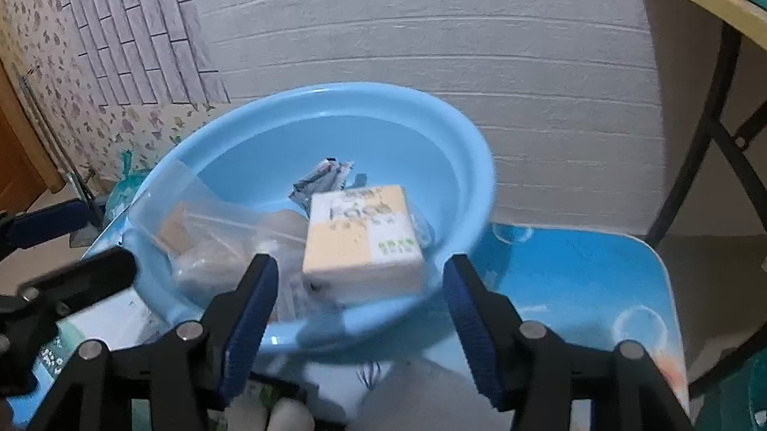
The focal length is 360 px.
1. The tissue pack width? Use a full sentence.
Width-wise, the tissue pack comes in at 47 mm.
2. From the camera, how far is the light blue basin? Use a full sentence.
The distance between the camera and the light blue basin comes out to 240 mm.
